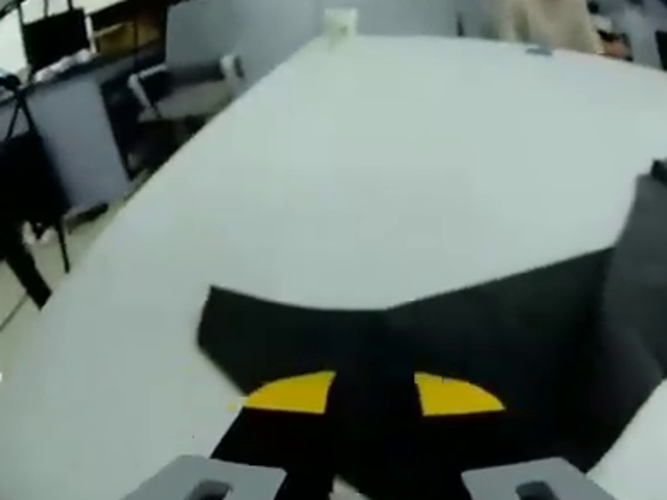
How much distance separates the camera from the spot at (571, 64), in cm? Depth: 60.4 cm.
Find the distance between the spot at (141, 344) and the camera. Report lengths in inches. Depth: 6.3 in.
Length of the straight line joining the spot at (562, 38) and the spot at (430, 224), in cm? Around 120.4 cm.
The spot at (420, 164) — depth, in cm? The depth is 27.2 cm.
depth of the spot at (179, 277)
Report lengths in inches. The spot at (179, 277) sits about 7.7 in away.
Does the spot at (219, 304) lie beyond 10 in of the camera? No.
